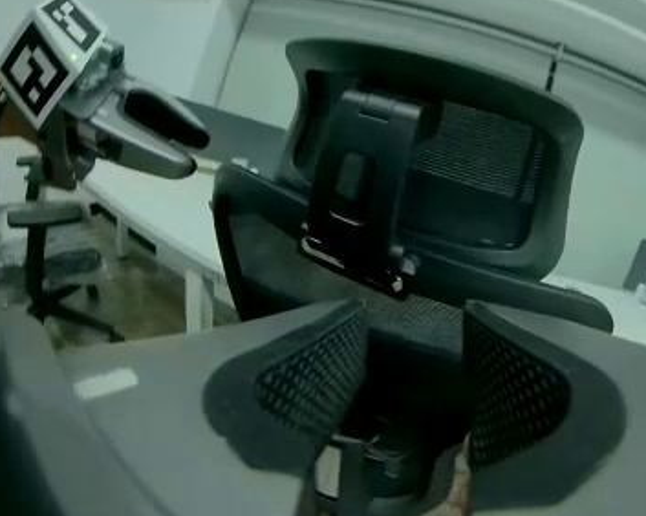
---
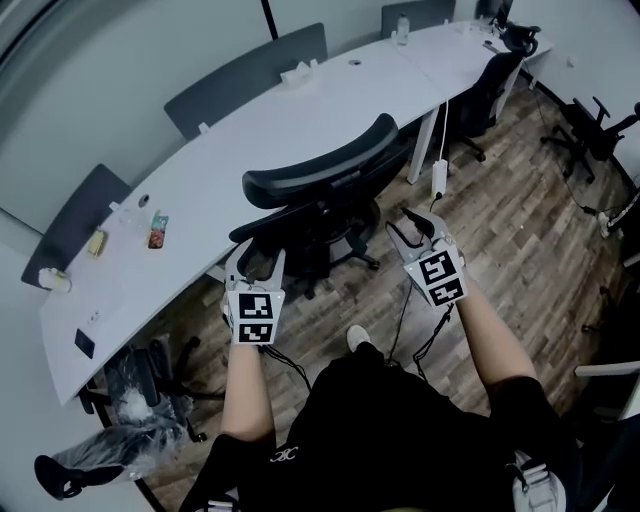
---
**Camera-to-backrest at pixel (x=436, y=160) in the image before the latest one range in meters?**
~0.206 m

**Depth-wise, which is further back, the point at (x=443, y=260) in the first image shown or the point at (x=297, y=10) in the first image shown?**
The point at (x=297, y=10) in the first image shown

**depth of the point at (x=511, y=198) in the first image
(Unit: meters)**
~0.198 m

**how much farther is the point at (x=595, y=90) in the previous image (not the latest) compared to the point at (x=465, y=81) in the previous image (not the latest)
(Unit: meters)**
~0.538 m

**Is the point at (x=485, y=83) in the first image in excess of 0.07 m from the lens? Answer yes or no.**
Yes

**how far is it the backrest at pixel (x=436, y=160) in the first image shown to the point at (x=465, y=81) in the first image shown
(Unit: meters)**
~0.074 m

